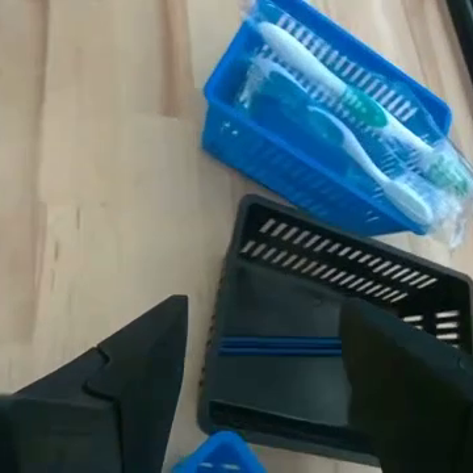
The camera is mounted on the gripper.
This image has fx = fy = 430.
Give the along-axis distance from the fingertip plane to the black basket located at (x=298, y=264).
A: 3.1 cm
B: 13.9 cm
C: 6.6 cm
D: 29.4 cm
-> B: 13.9 cm
What's the spacing between the jaw tips and the blue basket located at (x=267, y=151)?
A: 31.4 cm
B: 14.6 cm
-> B: 14.6 cm
Operator check: the black basket located at (x=298, y=264) left or right of TCP?
A: right
B: left
-> A: right
